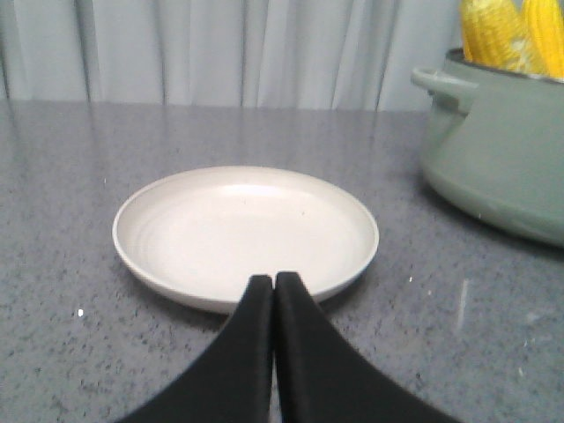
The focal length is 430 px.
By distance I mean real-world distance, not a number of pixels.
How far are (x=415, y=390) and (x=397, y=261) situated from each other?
123 millimetres

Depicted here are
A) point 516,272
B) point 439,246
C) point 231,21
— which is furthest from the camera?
point 231,21

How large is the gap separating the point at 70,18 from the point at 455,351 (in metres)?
0.681

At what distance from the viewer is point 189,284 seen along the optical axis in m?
0.290

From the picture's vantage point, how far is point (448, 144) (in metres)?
0.391

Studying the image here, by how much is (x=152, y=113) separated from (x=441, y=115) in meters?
0.443

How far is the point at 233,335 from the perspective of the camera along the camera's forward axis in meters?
0.085

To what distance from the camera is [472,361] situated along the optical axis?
0.251 metres

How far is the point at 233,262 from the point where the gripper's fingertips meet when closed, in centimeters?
20.0

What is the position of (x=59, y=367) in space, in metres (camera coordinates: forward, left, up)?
(0.231, 0.111, -0.091)

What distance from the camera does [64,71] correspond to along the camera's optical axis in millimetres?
700

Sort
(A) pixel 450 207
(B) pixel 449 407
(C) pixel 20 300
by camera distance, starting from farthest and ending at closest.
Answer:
(A) pixel 450 207 > (C) pixel 20 300 > (B) pixel 449 407

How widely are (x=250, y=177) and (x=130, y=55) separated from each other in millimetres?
398

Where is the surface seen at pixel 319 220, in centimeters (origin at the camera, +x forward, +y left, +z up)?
(37.3, -4.0, -2.3)

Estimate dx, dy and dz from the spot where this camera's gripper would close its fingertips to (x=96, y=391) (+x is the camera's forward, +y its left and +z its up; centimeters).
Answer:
(9.9, 8.7, -6.8)

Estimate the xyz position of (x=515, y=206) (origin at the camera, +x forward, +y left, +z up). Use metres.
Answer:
(0.347, -0.190, -0.010)

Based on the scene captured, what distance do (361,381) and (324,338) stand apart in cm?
1.5

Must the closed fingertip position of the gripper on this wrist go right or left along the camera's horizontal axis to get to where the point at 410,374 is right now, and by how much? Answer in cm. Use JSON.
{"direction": "right", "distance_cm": 7.5}

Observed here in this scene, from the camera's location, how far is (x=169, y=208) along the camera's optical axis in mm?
367

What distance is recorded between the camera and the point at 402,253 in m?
0.350

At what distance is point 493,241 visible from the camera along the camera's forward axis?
14.78 inches

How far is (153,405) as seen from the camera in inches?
2.48

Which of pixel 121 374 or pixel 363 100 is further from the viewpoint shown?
pixel 363 100

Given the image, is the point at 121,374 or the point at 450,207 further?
the point at 450,207

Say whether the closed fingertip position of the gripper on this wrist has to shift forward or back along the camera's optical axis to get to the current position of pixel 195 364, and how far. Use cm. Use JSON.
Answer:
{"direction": "back", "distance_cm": 4.4}

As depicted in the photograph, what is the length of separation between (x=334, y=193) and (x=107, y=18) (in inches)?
19.21

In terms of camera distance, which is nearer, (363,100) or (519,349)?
(519,349)
